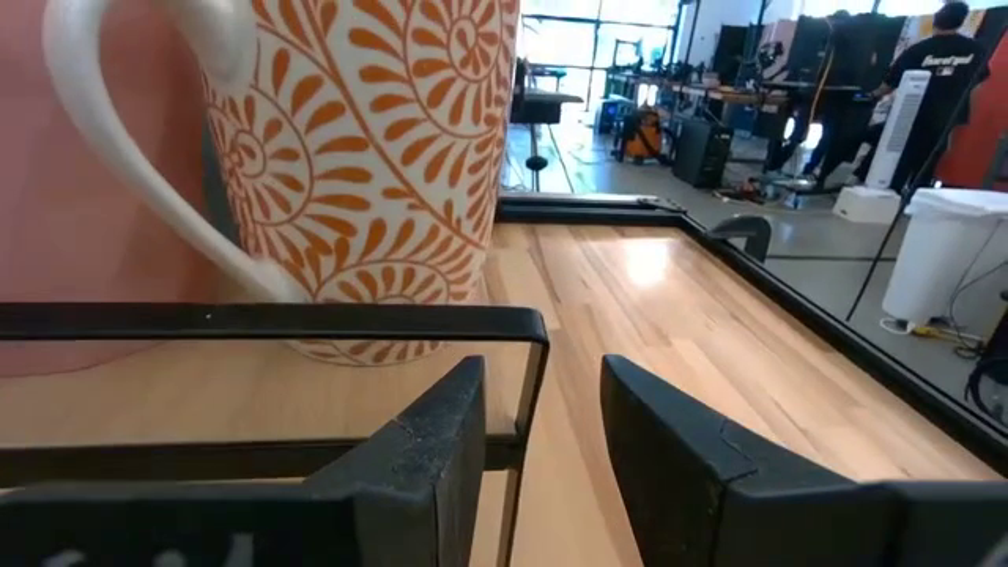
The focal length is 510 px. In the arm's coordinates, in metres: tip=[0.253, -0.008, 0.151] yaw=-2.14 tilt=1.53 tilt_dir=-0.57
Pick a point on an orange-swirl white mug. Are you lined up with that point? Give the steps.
Orange-swirl white mug: pixel (378, 142)
Going straight down, the gripper lands at: (547, 375)
Error right in the picture ≈ -0.041 m
Error up in the picture ≈ 0.026 m
Picture right, in the arm's axes = (cos(yaw), sin(yaw)) = (cos(-2.14), sin(-2.14)) = (-0.539, -0.842)
Picture up, in the arm's axes = (-sin(yaw), cos(yaw)) = (0.842, -0.539)
Move = error right · picture right + error up · picture up = -0.041 · (-0.539, -0.842) + 0.026 · (0.842, -0.539) = (0.044, 0.021) m
New position = tip + move = (0.253, -0.008) + (0.044, 0.021) = (0.297, 0.013) m
Length of the move = √(0.044² + 0.021²) = 0.049 m
Lined up (within 0.02 m)? 0.049 ≥ 0.02, so no
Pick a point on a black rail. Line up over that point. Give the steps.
Black rail: pixel (270, 322)
Going straight down, the gripper lands at: (547, 375)
Error right in the picture ≈ -0.059 m
Error up in the picture ≈ 0.001 m
Picture right, in the arm's axes = (cos(yaw), sin(yaw)) = (cos(-2.14), sin(-2.14)) = (-0.539, -0.842)
Picture up, in the arm's axes = (-sin(yaw), cos(yaw)) = (0.842, -0.539)
Move = error right · picture right + error up · picture up = -0.059 · (-0.539, -0.842) + 0.001 · (0.842, -0.539) = (0.033, 0.049) m
New position = tip + move = (0.253, -0.008) + (0.033, 0.049) = (0.286, 0.041) m
Length of the move = √(0.033² + 0.049²) = 0.059 m
Lined up before moving (within 0.02 m)? 0.059 ≥ 0.02, so no
